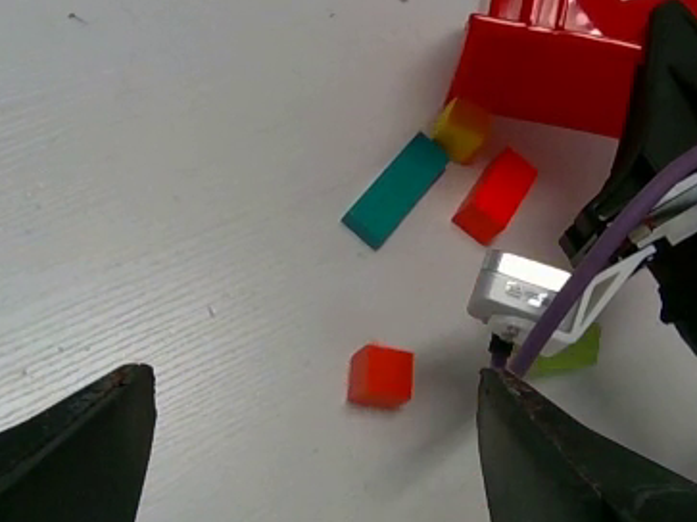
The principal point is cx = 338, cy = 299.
1. Assuming camera axes x right, y up, z backward, what's the position vector of the teal bar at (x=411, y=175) with respect to the gripper fingertips, in cm?
[4.7, 8.6, -27.7]
